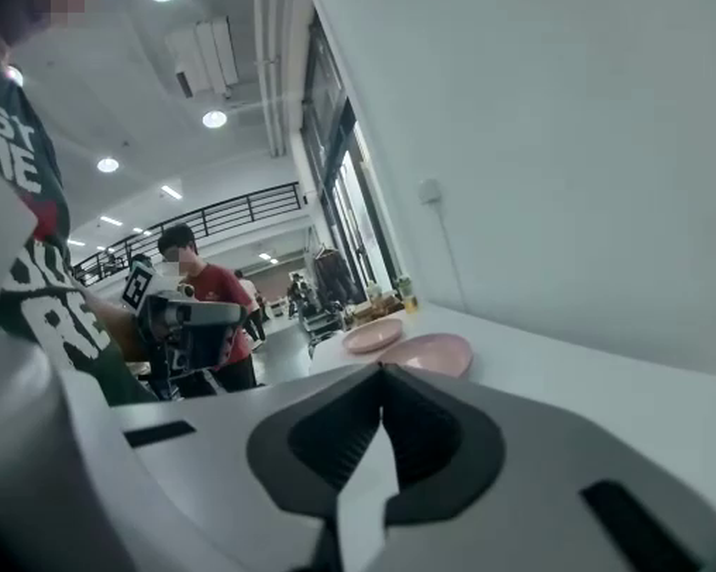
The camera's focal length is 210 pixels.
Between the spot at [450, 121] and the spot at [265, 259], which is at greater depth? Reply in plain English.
The spot at [265, 259] sits farther back.
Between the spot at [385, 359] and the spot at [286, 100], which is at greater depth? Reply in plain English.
The spot at [286, 100] sits farther back.
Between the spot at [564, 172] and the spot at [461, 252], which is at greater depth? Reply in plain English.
The spot at [461, 252] sits farther back.
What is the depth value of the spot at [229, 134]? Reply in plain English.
158.5 inches or so.
